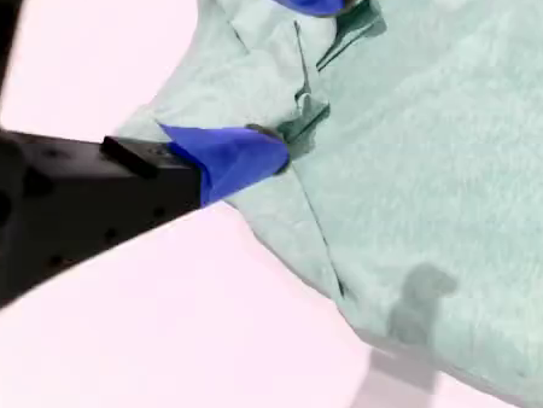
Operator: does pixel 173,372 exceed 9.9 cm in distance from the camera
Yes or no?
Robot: yes
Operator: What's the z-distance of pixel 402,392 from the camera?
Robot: around 16.2 cm
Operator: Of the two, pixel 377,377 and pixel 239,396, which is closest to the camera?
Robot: pixel 377,377
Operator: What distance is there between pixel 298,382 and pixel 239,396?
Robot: around 2.8 cm
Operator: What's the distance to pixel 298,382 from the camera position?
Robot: around 18.9 cm
